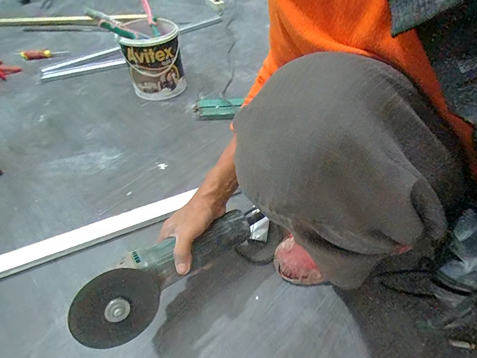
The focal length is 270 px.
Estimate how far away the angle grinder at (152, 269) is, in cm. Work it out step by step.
Edge pixels: (80, 344), (235, 209)
Physical span ≈ 30.9 cm
Span in pixels = √((235 - 80)² + (344 - 209)²) = 206 px
Distance = focal length · physical span / span in pixels = 270 · 30.9 / 206 = 40.5 cm
